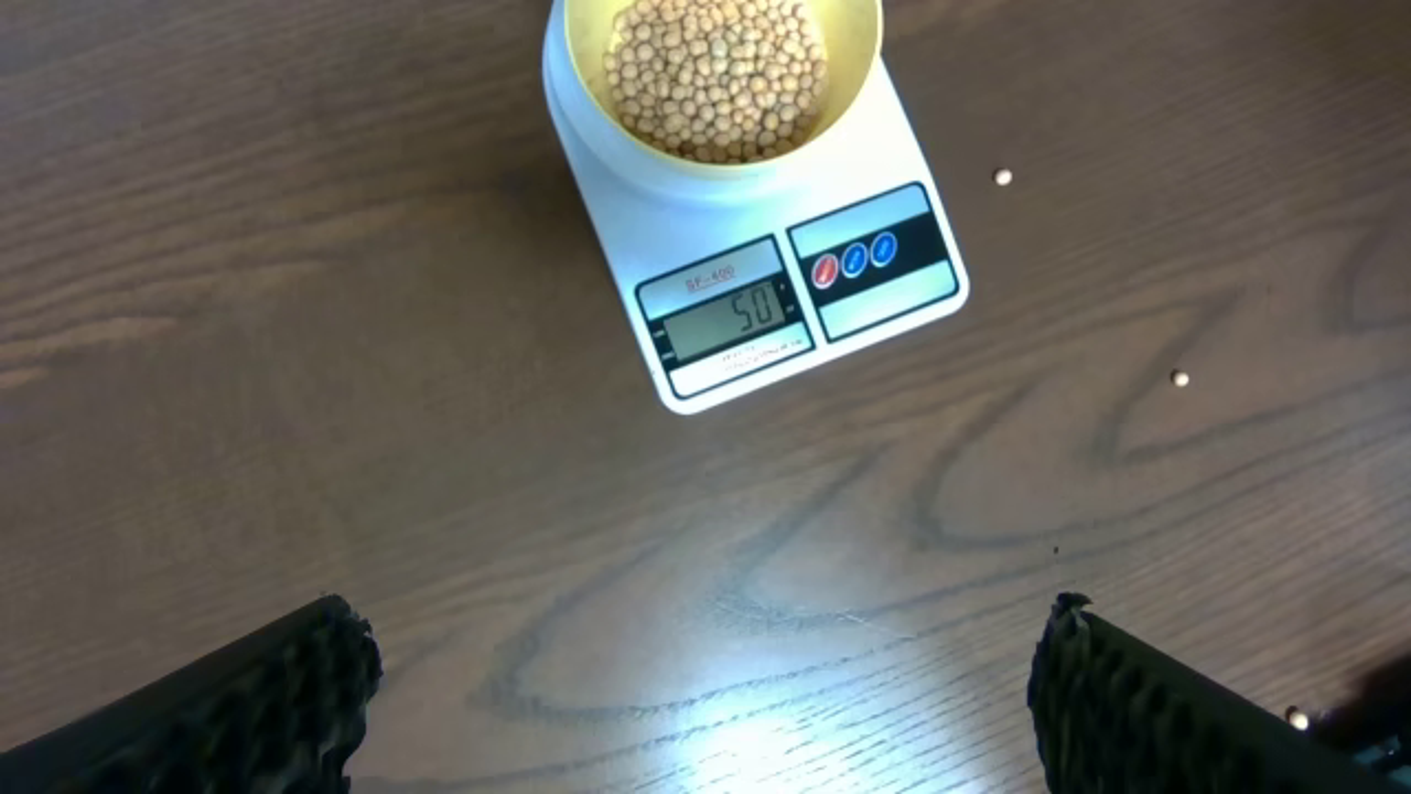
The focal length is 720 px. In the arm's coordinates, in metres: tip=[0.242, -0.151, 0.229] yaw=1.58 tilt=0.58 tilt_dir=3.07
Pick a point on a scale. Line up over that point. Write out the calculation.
Scale: pixel (781, 265)
Spot straight below the gripper: (683, 532)
Error right in the picture ≈ 0.042 m
Error up in the picture ≈ 0.119 m
Picture right, in the arm's axes = (cos(yaw), sin(yaw)) = (cos(1.58), sin(1.58)) = (-0.009, 1.000)
Picture up, in the arm's axes = (-sin(yaw), cos(yaw)) = (-1.000, -0.009)
Move = error right · picture right + error up · picture up = 0.042 · (-0.009, 1.000) + 0.119 · (-1.000, -0.009) = (-0.119, 0.041) m
Target = tip + move = (0.242, -0.151) + (-0.119, 0.041) = (0.123, -0.110) m
Length of the move = √((-0.119)² + 0.041²) = 0.126 m
Lined up to begin with (within 0.02 m)? 0.126 ≥ 0.02, so no
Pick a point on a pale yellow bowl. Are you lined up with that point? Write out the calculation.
Pale yellow bowl: pixel (849, 36)
Spot straight below the gripper: (683, 532)
Error right in the picture ≈ 0.064 m
Error up in the picture ≈ 0.201 m
Picture right, in the arm's axes = (cos(yaw), sin(yaw)) = (cos(1.58), sin(1.58)) = (-0.009, 1.000)
Picture up, in the arm's axes = (-sin(yaw), cos(yaw)) = (-1.000, -0.009)
Move = error right · picture right + error up · picture up = 0.064 · (-0.009, 1.000) + 0.201 · (-1.000, -0.009) = (-0.202, 0.062) m
Target = tip + move = (0.242, -0.151) + (-0.202, 0.062) = (0.040, -0.089) m
Length of the move = √((-0.202)² + 0.062²) = 0.211 m
Lined up (within 0.02 m)? 0.211 ≥ 0.02, so no
